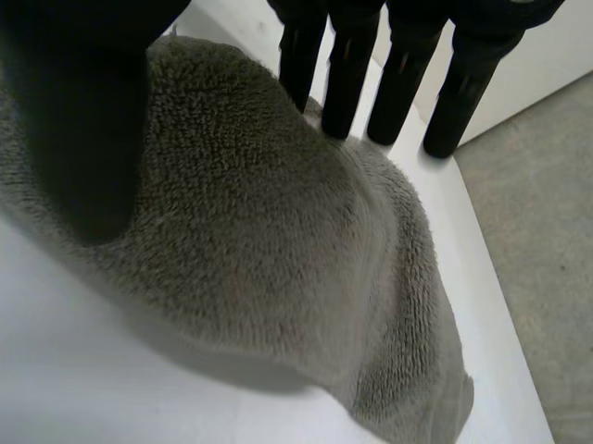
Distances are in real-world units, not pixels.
pixel (548, 89) → pixel (497, 118) length = 11 centimetres
pixel (565, 371) depth value = 53 centimetres
camera depth of pixel (548, 195) = 67 centimetres
